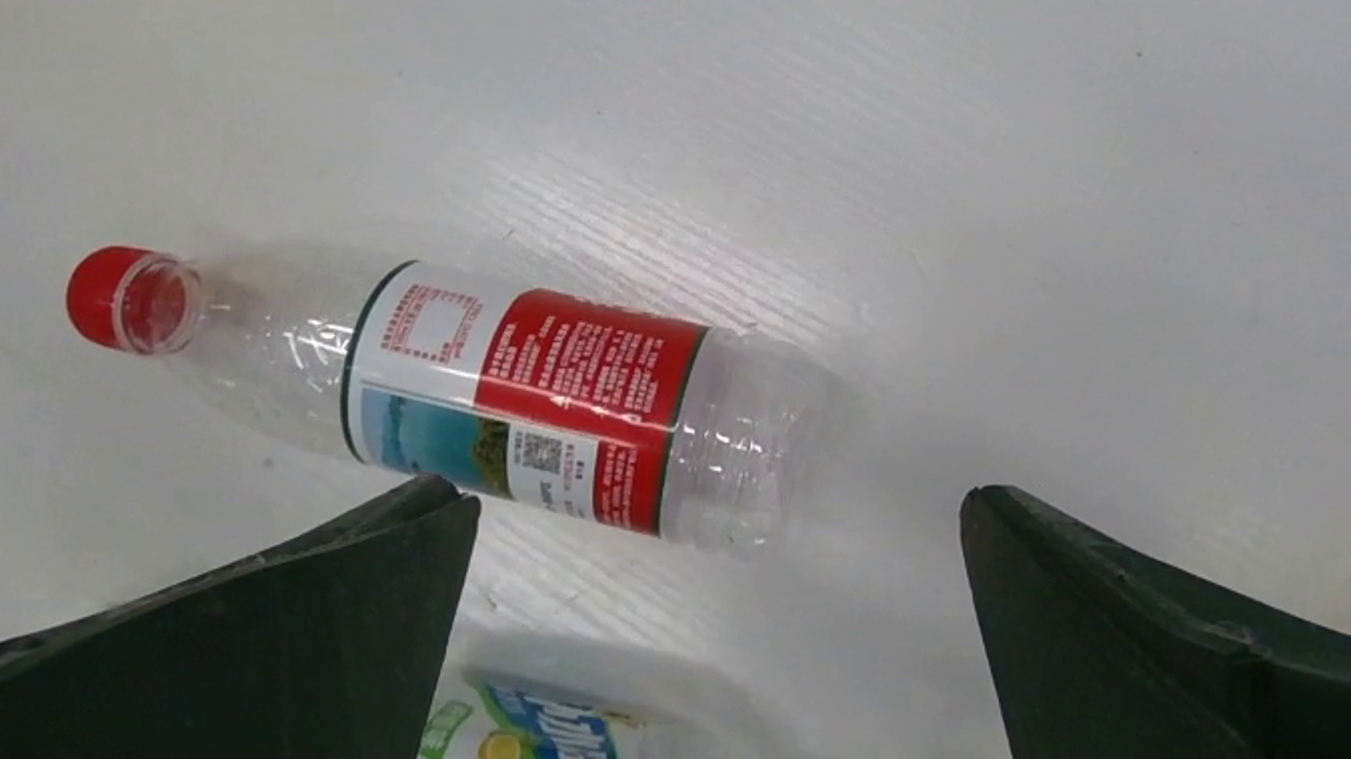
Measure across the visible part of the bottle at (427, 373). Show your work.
Physical size ~ 22.8 cm
Endpoints: (69, 292), (803, 458)
Size in the image = sqrt((803 - 69)**2 + (458 - 292)**2) = 753 px
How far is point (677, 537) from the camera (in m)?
0.238
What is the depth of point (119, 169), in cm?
30.3
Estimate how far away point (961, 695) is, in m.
0.278
